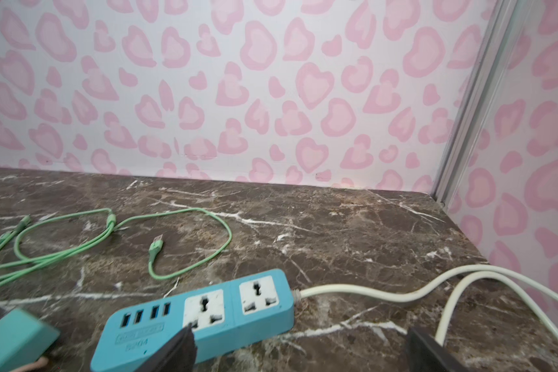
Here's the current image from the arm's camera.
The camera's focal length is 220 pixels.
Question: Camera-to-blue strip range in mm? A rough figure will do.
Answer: 189

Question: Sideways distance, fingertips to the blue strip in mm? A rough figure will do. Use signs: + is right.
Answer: -81

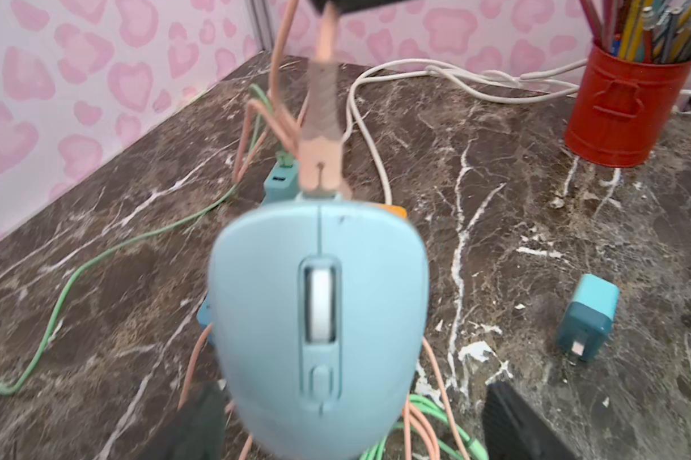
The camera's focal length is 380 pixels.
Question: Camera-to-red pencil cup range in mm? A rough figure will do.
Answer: 392

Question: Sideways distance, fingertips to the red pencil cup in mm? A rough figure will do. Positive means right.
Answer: 277

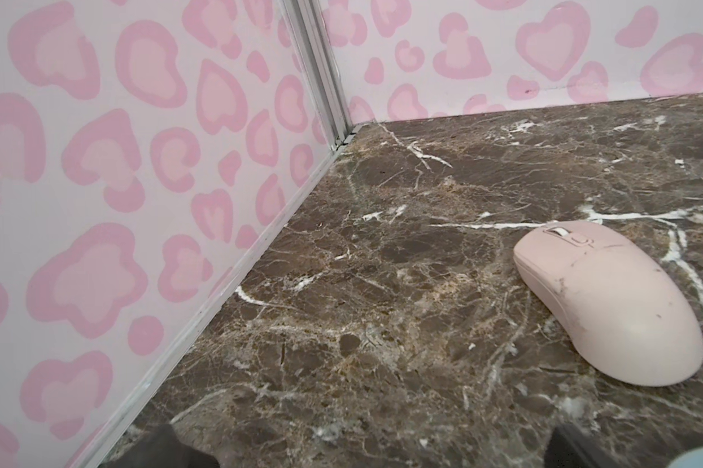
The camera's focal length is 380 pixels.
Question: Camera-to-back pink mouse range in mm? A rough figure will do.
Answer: 193

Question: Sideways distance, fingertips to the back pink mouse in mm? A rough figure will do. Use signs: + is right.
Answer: 127

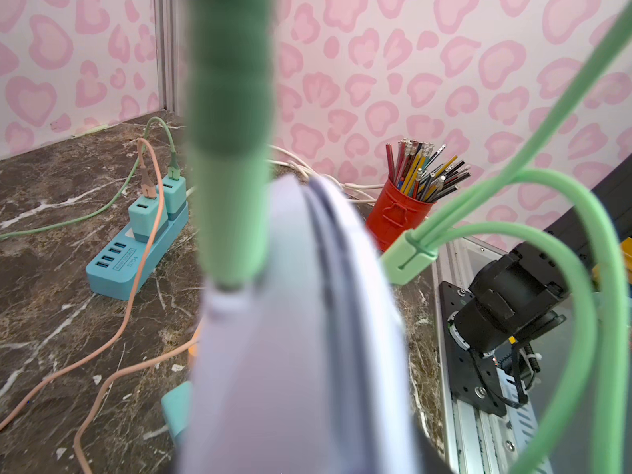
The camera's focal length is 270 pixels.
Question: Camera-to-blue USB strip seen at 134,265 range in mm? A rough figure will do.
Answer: 312

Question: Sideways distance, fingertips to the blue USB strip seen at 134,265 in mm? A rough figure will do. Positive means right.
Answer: -199

